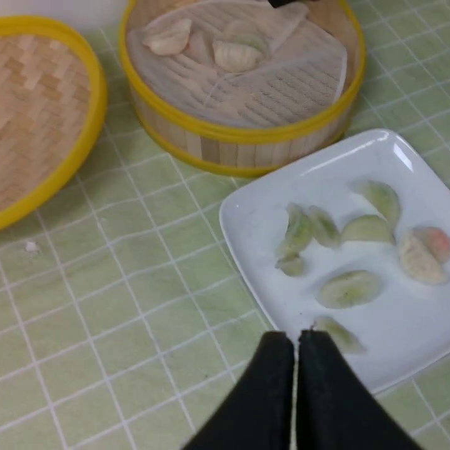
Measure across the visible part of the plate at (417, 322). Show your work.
True span ~ 23.9 cm
Opposite edges: (297, 161), (438, 359)
Span in pixels = sqrt((438 - 297)**2 + (359 - 161)**2) = 243 px
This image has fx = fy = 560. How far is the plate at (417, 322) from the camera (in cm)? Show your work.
Distance = focal length * true span / span in pixels = 560 * 23.9 / 243 = 55.1 cm
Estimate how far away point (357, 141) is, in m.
0.60
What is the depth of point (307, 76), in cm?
63.2
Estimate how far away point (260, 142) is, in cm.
54.7
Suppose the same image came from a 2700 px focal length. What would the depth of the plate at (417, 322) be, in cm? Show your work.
Distance = focal length * true span / span in pixels = 2700 * 23.9 / 243 = 265.6 cm
